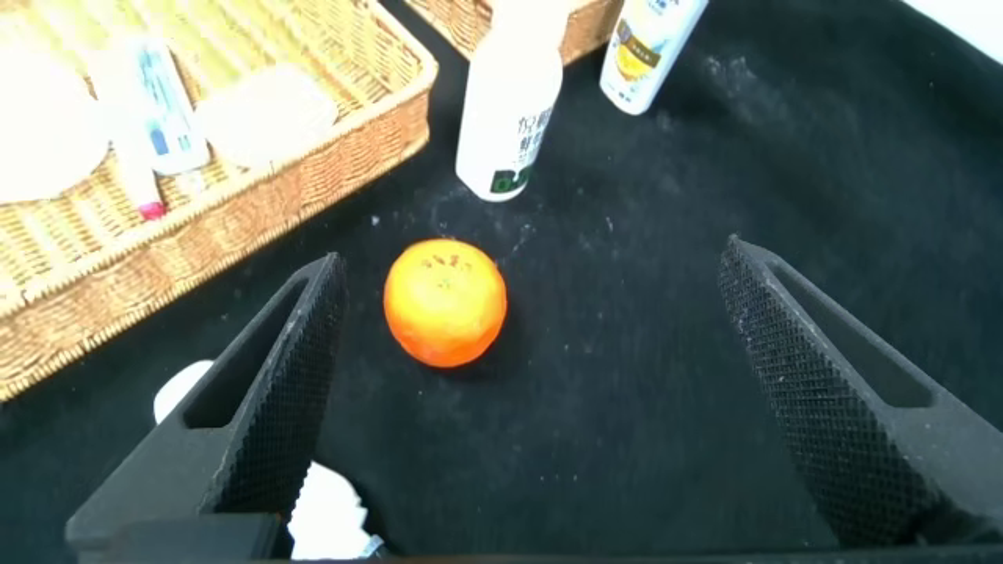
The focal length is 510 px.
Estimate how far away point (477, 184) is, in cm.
37.8
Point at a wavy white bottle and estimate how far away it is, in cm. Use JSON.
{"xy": [517, 68], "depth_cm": 29.6}
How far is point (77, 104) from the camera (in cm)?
34.9
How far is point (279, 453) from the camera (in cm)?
8.5
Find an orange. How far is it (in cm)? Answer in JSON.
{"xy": [444, 292], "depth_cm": 27.3}
